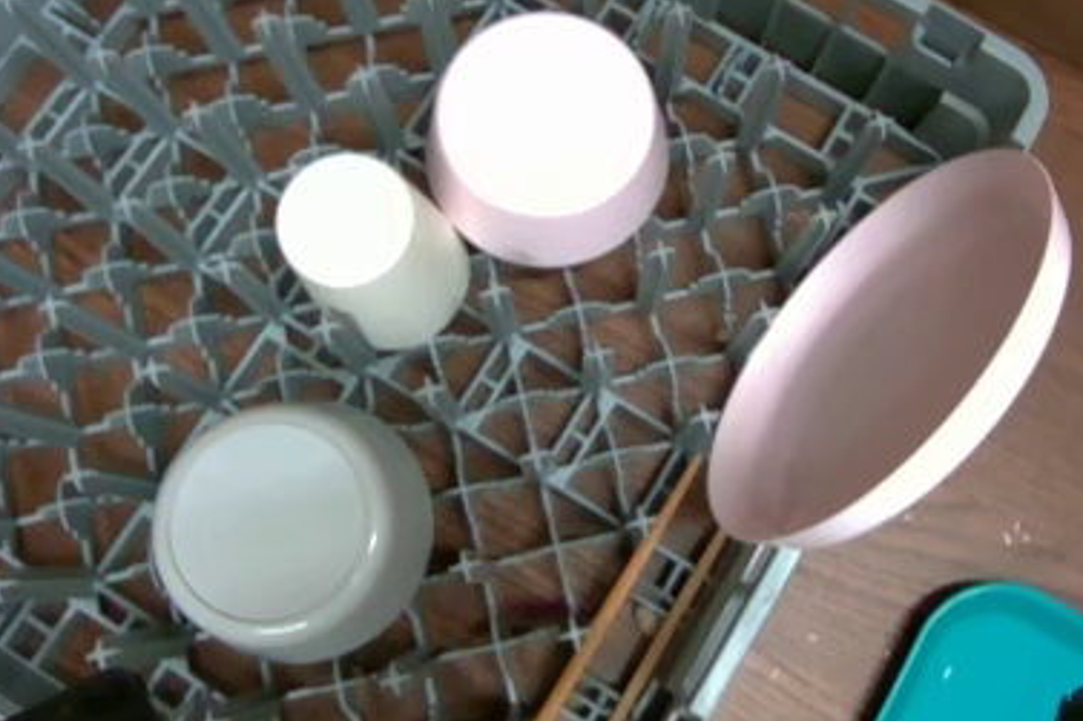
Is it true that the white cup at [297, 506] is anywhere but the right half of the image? yes
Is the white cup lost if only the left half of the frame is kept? no
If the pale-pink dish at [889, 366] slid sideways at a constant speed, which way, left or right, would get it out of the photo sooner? right
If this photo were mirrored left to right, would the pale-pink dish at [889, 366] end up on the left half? yes
